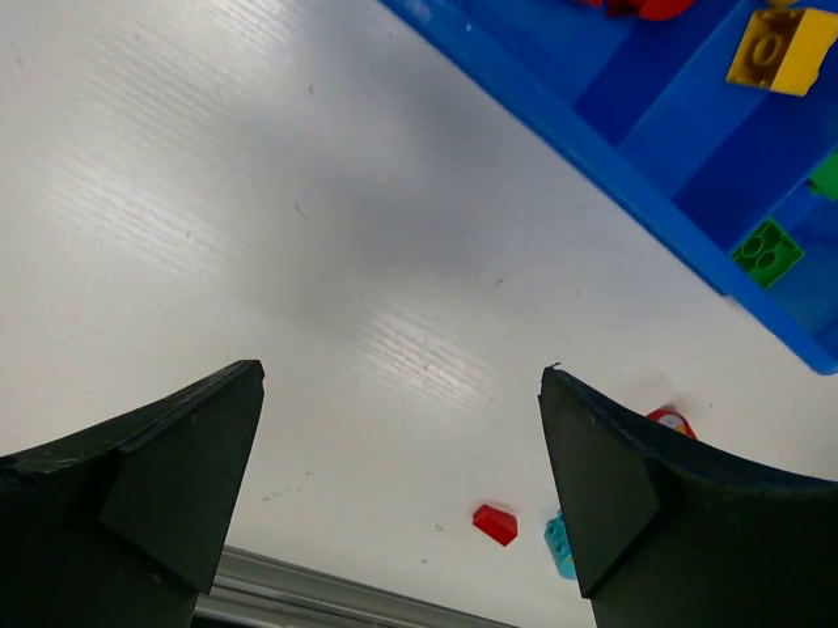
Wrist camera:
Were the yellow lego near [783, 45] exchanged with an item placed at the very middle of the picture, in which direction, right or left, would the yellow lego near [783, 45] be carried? left
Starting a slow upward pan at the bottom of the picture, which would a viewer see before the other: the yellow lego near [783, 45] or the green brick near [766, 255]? the green brick
